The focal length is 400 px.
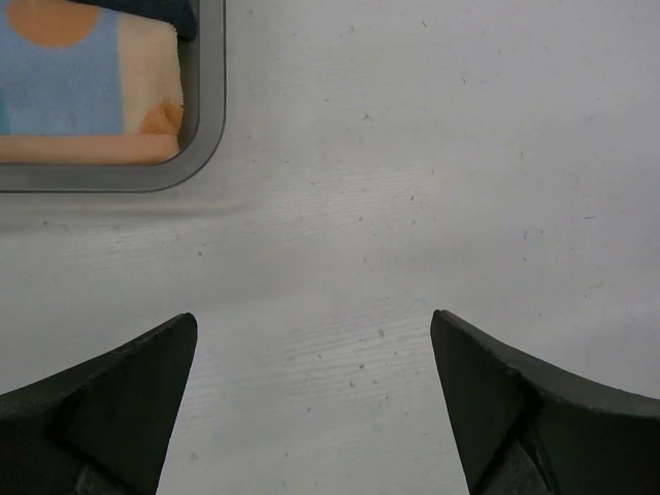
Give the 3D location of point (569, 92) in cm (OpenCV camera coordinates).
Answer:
(19.6, -13.3, 33.4)

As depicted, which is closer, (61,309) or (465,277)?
(61,309)

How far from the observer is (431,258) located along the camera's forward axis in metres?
0.311

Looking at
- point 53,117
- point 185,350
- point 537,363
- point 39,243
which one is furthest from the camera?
point 39,243

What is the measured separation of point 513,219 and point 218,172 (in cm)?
23.2

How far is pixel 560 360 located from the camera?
0.331m

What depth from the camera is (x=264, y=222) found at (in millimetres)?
290

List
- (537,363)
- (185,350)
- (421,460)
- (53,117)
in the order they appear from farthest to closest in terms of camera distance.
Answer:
(421,460)
(53,117)
(185,350)
(537,363)

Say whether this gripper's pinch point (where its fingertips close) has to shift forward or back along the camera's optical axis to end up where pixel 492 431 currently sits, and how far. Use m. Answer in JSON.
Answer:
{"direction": "back", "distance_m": 0.053}

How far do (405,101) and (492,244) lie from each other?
13.2 cm

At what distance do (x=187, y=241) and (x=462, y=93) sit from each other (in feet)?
0.785

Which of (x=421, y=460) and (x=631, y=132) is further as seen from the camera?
(x=631, y=132)

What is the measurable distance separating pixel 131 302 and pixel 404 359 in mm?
201

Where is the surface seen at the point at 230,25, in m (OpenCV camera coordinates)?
(-0.076, -0.162, 0.286)

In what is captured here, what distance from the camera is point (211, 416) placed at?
0.283 meters

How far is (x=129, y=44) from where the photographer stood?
216 mm

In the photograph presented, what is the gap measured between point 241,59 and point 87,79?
109 mm

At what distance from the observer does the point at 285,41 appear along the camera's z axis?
11.54 inches

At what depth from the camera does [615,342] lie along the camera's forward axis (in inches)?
13.41

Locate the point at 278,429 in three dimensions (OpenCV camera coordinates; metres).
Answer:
(-0.042, 0.130, 0.291)

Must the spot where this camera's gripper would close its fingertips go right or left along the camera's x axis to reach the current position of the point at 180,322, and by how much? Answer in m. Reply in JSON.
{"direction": "left", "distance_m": 0.044}

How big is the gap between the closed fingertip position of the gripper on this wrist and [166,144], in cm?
14.2

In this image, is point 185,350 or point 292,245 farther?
point 292,245

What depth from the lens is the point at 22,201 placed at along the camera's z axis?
26.2 centimetres

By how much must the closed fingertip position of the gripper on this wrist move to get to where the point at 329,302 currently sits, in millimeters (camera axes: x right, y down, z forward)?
(3, 14, 149)

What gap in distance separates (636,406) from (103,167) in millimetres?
293

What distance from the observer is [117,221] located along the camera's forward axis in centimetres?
27.3
